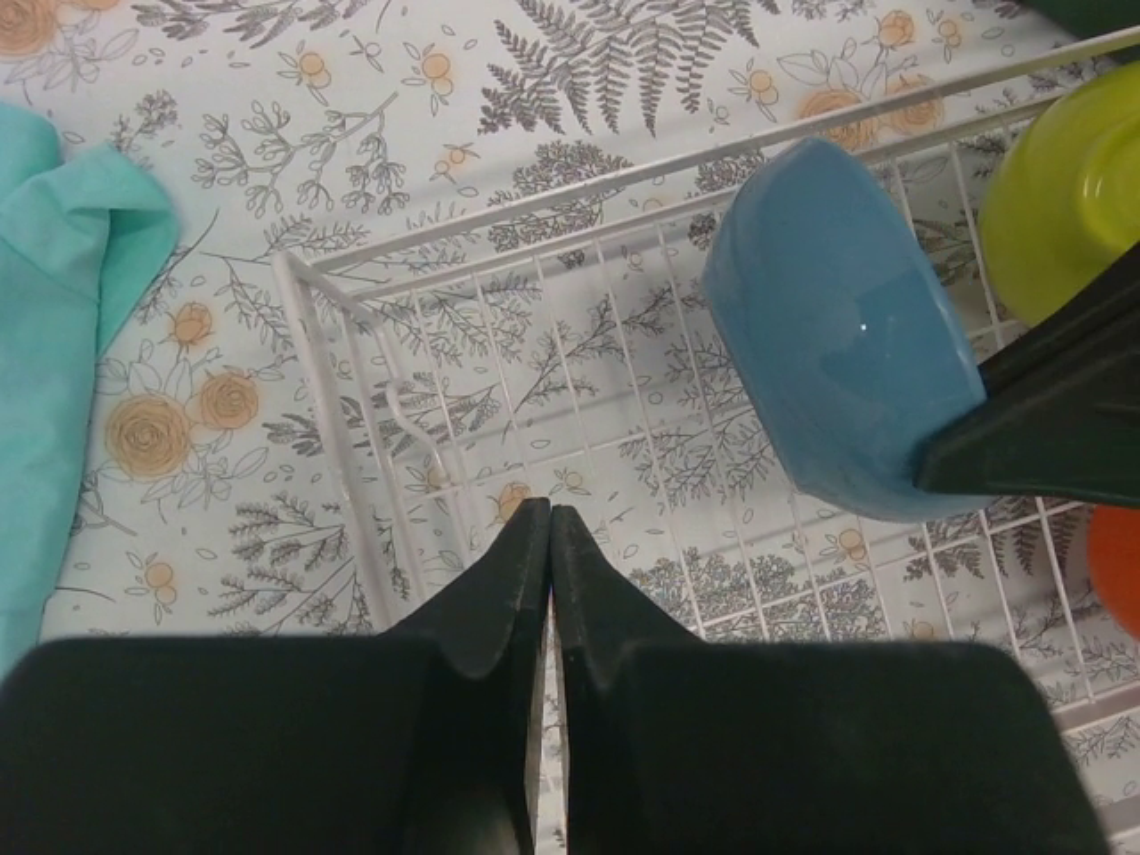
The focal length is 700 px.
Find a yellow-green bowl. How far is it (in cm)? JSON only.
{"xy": [1062, 196], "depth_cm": 24.3}
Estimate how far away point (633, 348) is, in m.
0.334
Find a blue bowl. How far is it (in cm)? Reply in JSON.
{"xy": [832, 312], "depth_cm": 15.8}
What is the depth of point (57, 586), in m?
0.323
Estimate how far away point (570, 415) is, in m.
0.333
